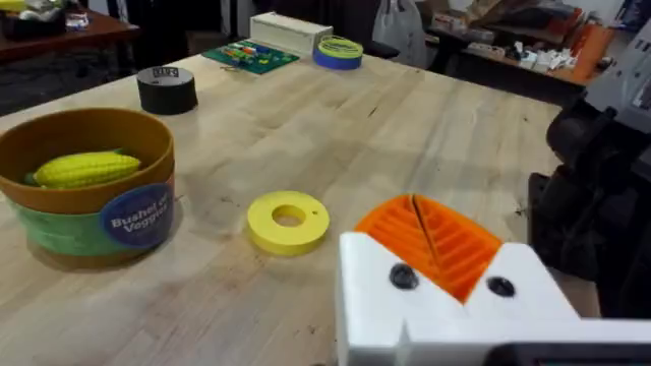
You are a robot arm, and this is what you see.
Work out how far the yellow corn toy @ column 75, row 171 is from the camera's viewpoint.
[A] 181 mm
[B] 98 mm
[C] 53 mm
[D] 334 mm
[D]
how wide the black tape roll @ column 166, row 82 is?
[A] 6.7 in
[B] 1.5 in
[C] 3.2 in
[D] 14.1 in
[C]
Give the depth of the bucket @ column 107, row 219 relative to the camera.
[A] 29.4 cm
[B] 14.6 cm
[A]
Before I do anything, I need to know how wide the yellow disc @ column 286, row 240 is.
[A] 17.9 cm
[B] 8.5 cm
[B]
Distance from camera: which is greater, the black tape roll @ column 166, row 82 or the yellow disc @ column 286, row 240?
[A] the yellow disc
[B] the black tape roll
[B]
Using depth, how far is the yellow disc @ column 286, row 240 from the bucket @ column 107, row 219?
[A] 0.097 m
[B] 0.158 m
[B]
